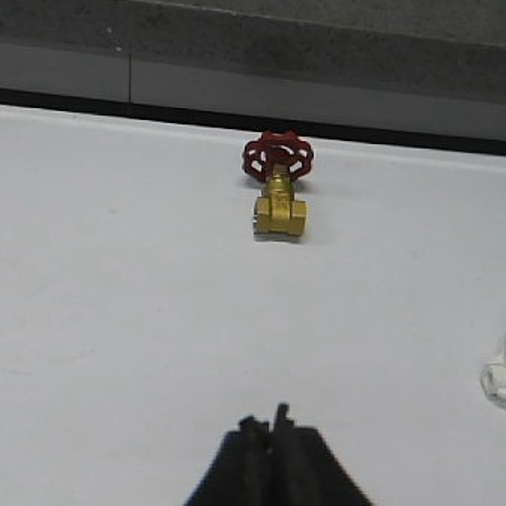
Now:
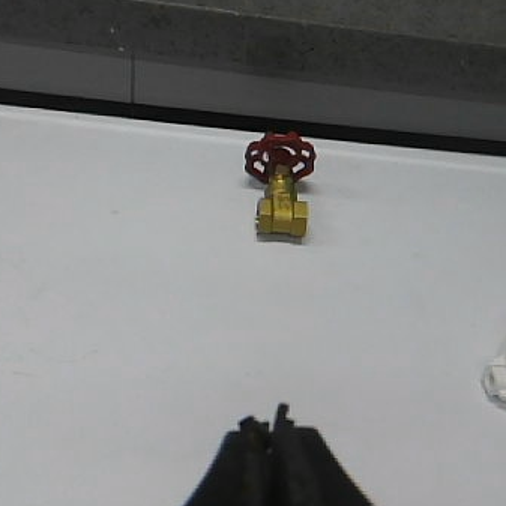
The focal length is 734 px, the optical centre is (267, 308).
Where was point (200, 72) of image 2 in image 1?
[198, 72]
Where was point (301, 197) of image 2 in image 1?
[298, 196]
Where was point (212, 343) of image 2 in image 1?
[210, 342]
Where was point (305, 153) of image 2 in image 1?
[303, 153]
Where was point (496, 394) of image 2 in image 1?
[494, 392]
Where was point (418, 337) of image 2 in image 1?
[416, 336]
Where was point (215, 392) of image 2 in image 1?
[213, 391]
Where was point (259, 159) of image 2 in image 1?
[256, 159]
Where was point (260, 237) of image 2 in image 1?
[258, 237]
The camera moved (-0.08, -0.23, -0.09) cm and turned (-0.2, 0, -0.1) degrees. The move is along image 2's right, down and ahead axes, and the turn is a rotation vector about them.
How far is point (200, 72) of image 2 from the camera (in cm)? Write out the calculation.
Match in image 1: (198, 72)
Lens distortion: small
Without the rotation = (198, 72) rotated by (0.2, 0, 0.1) degrees = (198, 69)
Parallax in y = 69 − 72 = -3 px, too small to triangulate
Estimated depth ≈ 56.6 cm
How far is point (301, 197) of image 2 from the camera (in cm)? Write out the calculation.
Match in image 1: (298, 196)
Lens distortion: small
Without the rotation = (298, 196) rotated by (0.2, 0, 0.1) degrees = (298, 193)
Parallax in y = 193 − 197 = -4 px, too small to triangulate
Estimated depth ≈ 54.8 cm
